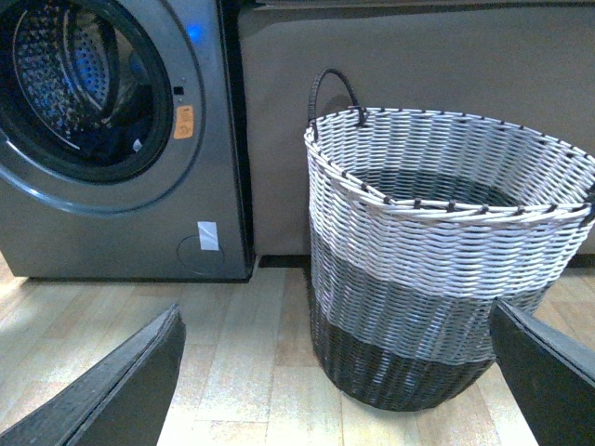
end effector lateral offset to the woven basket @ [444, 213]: right by 6.0 inches
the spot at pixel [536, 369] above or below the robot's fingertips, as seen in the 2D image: below
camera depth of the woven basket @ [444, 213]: 16.0 inches
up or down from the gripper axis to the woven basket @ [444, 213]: down
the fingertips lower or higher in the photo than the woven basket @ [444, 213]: lower
